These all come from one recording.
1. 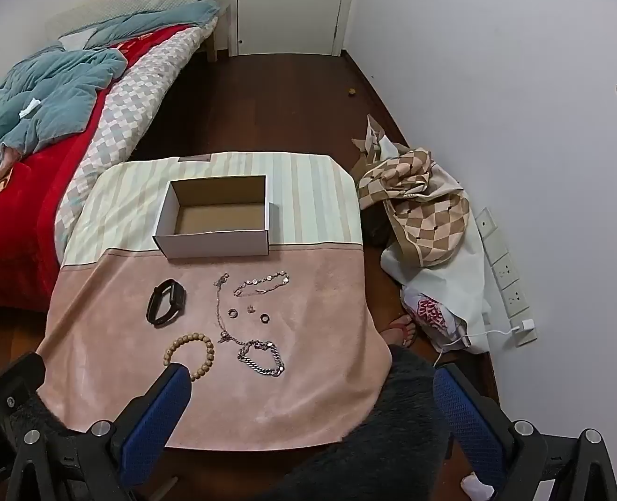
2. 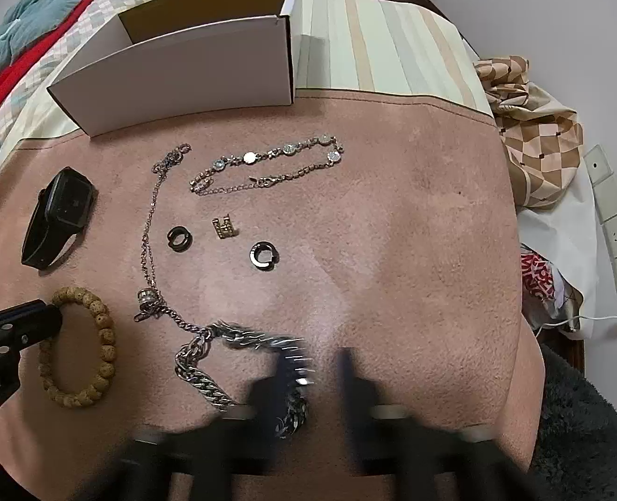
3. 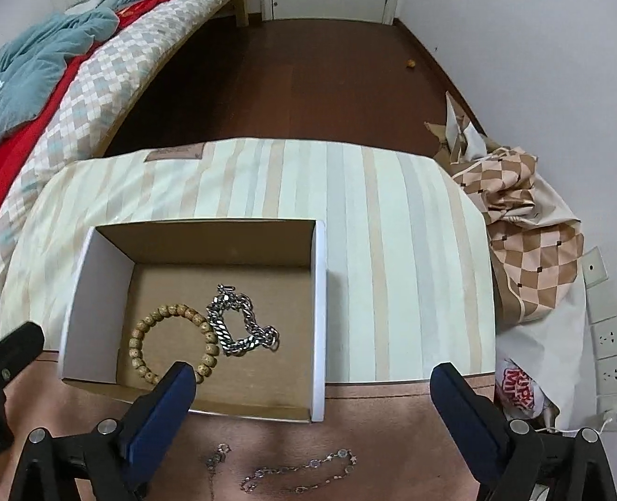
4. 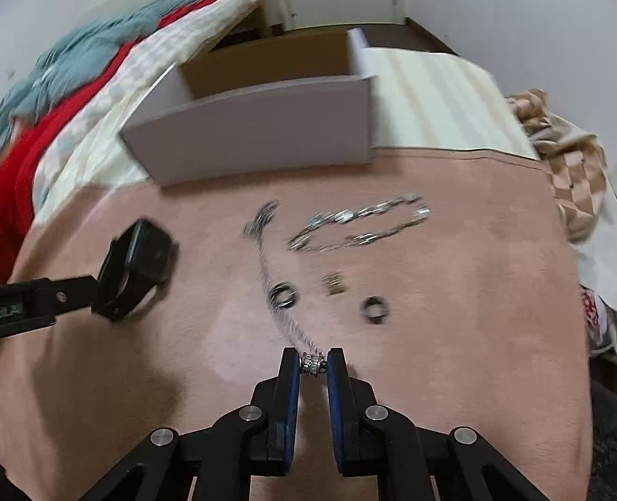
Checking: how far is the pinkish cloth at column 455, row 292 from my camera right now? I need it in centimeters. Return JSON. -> {"estimate_cm": 14.3}
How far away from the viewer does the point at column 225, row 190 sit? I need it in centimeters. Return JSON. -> {"estimate_cm": 20.9}
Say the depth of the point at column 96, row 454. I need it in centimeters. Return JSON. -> {"estimate_cm": 11.4}
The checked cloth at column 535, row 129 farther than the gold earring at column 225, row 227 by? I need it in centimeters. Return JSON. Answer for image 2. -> {"estimate_cm": 31.9}
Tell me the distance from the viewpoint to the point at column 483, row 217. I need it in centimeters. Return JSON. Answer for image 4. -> {"estimate_cm": 16.6}
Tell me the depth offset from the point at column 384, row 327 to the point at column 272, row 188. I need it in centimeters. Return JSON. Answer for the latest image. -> {"estimate_cm": 6.3}
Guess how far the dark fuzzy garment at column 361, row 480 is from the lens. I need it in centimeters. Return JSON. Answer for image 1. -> {"estimate_cm": 25.8}
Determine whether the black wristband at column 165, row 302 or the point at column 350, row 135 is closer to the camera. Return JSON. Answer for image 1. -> {"estimate": "black wristband at column 165, row 302"}
